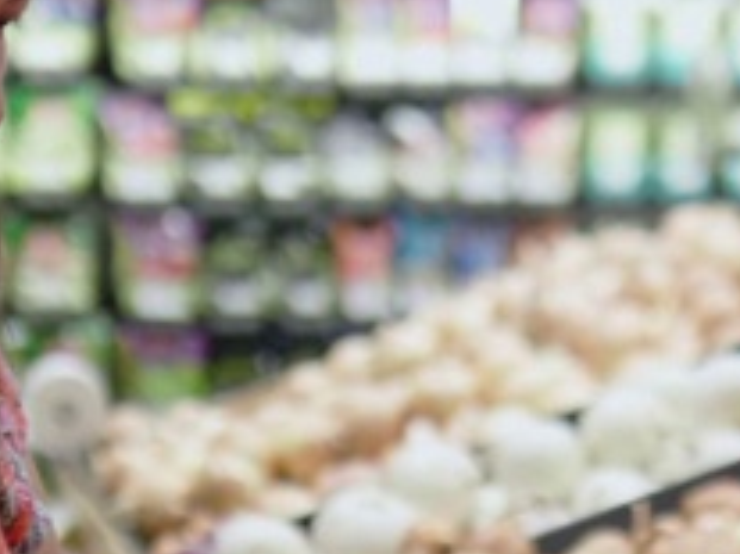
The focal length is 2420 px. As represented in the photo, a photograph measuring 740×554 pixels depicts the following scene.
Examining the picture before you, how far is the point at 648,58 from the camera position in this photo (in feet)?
33.4

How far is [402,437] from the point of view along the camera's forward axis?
517 cm

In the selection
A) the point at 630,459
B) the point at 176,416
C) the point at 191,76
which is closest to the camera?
the point at 630,459

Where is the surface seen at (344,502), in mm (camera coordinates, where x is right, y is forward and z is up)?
(-44, 4238, -393)

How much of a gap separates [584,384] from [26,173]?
4.94m

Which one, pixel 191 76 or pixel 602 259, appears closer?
pixel 602 259

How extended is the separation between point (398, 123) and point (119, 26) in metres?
1.18

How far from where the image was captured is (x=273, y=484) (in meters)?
4.94

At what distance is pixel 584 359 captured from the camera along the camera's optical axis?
221 inches

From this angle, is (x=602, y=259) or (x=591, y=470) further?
(x=602, y=259)

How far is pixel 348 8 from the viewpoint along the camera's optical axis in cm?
1000

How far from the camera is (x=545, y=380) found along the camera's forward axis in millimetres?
5290

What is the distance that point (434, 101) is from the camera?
10.1 m

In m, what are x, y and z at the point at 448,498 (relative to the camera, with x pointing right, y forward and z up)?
(0.14, 4.44, -0.41)

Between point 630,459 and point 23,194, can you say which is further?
point 23,194

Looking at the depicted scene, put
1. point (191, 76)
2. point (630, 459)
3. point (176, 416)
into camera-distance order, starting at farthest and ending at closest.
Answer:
point (191, 76) → point (176, 416) → point (630, 459)

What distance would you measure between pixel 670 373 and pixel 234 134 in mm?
5265

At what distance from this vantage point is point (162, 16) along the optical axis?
9897 mm

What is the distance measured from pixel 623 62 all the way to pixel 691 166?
1.72 feet

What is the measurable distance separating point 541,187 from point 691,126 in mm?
702

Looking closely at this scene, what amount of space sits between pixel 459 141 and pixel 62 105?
1.61 metres

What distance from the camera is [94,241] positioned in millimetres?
10005

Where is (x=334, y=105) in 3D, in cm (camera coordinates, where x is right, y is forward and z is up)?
(-14, 1008, 71)
